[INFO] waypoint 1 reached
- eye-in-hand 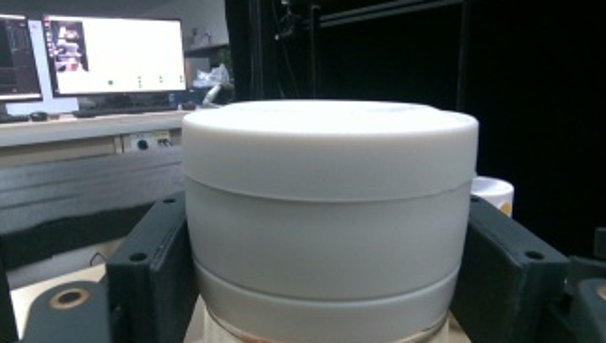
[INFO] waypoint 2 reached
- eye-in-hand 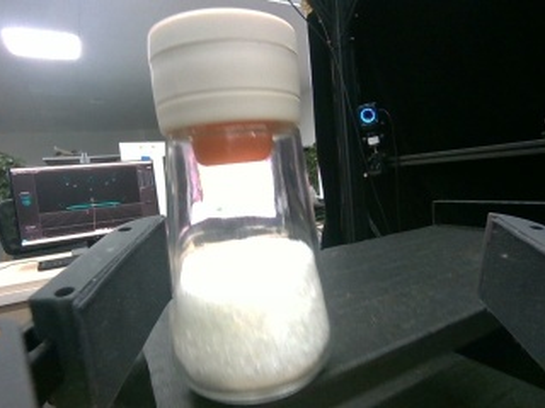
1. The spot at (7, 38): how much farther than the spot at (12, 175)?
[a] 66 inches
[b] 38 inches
[a]
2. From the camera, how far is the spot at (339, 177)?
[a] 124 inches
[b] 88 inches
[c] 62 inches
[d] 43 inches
[c]
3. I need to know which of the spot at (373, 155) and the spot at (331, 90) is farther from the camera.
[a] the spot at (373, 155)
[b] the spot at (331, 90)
[b]
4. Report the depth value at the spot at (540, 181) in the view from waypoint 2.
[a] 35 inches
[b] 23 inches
[a]
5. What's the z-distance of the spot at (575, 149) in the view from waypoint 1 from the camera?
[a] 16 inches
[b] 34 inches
[b]
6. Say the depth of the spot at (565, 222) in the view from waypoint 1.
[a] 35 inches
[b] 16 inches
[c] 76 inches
[a]
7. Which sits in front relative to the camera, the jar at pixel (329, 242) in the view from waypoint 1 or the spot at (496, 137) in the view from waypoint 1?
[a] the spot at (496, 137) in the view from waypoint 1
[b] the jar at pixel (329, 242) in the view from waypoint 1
[b]
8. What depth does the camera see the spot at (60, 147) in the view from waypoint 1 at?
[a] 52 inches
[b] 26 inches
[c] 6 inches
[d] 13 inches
[a]
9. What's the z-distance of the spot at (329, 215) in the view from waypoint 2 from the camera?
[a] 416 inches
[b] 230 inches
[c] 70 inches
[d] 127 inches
[c]
